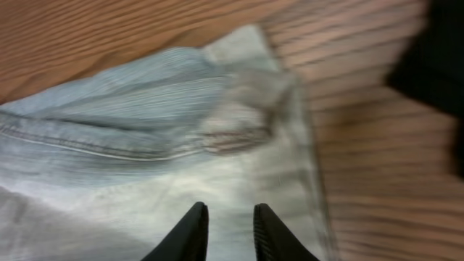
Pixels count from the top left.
Shift needed to aim at the black garment at column 425, row 76, excluding any forward motion? [mm] Leave out the unit. Count right and down as positive.
[96, -47]
Advance the TCP 20 mm along its approach direction: would it remain short of the black garment at column 425, row 76? Answer yes or no.
Yes
